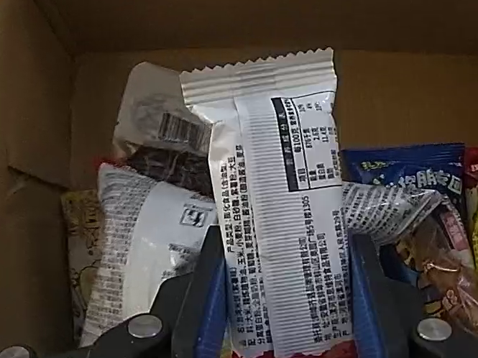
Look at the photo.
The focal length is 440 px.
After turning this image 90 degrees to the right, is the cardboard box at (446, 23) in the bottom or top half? bottom
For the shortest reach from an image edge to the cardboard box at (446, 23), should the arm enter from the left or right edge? right
